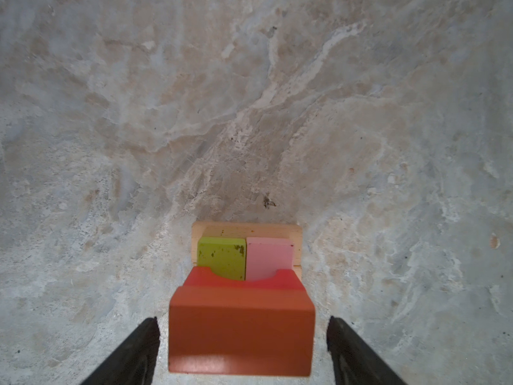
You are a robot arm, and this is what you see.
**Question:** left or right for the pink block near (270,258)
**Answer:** For the pink block near (270,258), it's right.

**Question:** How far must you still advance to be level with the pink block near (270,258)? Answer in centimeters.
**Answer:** 4.2 centimeters in the pointing direction.

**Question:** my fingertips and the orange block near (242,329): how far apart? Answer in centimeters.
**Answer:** It's 0.7 centimeters.

